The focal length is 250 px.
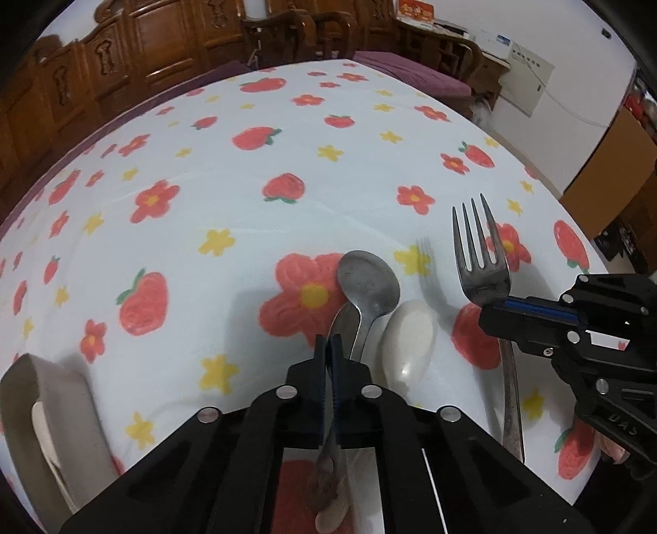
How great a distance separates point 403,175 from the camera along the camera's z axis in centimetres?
21.6

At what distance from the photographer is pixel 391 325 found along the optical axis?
138 millimetres

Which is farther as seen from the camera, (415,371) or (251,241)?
(251,241)

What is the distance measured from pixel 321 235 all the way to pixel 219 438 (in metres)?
0.14

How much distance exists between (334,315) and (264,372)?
54 millimetres

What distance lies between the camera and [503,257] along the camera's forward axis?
96mm

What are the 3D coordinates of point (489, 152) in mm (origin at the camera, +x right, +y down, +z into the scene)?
(222, -175, 264)

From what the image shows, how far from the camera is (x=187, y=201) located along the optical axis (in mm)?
190

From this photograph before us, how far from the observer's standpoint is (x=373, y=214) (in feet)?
0.62

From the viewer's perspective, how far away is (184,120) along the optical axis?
0.868 ft

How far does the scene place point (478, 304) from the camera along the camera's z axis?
0.357ft

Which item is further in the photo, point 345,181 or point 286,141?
point 286,141

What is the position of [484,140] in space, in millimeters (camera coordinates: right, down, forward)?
(233, -207, 281)

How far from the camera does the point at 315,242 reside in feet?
0.57

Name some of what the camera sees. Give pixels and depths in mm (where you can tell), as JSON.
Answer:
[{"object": "metal spoon", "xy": [370, 286], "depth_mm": 157}, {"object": "tablecloth", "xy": [230, 193], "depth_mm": 194}, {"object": "grey holder", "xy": [50, 414]}, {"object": "fork", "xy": [485, 283], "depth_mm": 104}, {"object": "white ceramic spoon", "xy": [407, 339], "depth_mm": 129}]

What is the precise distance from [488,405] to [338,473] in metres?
0.10

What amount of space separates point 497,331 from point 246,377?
5.35 inches

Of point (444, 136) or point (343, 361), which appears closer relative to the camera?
point (343, 361)
